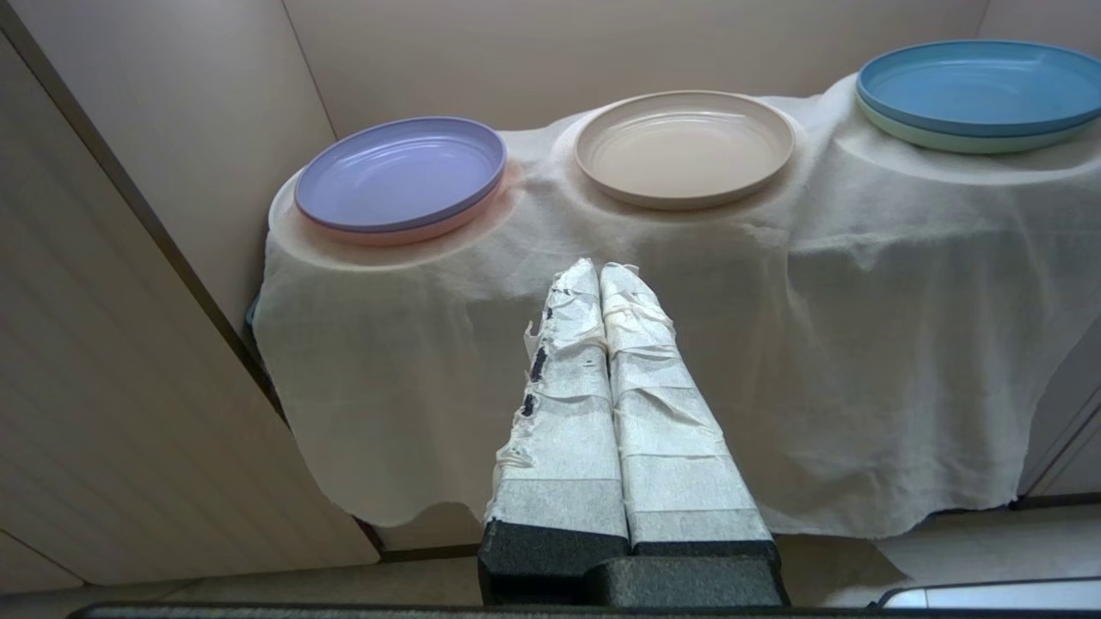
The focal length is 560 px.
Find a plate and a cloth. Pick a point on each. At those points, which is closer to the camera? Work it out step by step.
Plate: pixel (682, 149), depth ≈ 53.7 cm
Cloth: pixel (881, 293), depth ≈ 46.0 cm
Comparison: 46.0 < 53.7
Closer: cloth
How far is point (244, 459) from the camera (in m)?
0.571
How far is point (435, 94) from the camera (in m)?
0.714
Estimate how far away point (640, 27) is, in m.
0.664
